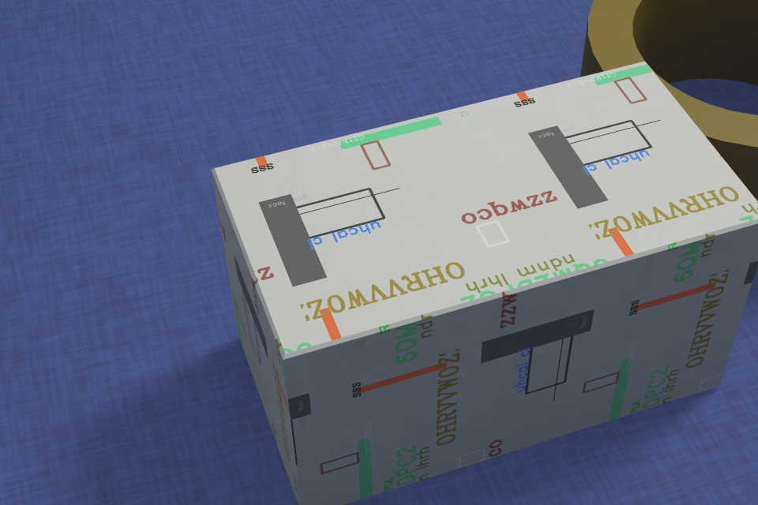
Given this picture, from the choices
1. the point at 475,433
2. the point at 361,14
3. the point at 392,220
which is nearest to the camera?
the point at 392,220

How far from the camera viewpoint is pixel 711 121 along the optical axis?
13.86 inches

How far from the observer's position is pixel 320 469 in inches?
12.05

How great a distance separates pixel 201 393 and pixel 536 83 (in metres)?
0.174

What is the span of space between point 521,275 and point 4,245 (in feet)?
0.612

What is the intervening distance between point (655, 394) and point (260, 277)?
0.122 meters

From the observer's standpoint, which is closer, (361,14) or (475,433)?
(475,433)

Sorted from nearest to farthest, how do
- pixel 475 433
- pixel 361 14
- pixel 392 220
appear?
pixel 392 220
pixel 475 433
pixel 361 14

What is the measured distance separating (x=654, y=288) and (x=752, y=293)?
0.084m

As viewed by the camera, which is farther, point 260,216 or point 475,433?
point 475,433

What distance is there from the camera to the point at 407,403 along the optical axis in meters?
0.298

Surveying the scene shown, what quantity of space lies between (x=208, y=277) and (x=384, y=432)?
0.327 feet

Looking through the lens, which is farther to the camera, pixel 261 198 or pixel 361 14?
pixel 361 14

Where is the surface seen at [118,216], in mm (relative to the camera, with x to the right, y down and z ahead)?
(-85, -12, 397)

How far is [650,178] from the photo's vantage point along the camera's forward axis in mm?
305

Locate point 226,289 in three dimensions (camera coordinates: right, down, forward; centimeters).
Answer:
(-4.7, 1.2, 37.5)

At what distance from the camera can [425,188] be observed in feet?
0.998

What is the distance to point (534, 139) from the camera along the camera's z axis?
31.6 centimetres

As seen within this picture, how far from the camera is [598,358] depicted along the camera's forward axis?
31.4 centimetres

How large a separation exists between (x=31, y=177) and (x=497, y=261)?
0.193 m

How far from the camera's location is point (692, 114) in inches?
13.94

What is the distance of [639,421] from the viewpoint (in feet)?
1.113

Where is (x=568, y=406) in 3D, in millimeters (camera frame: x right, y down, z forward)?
(51, 41, 326)
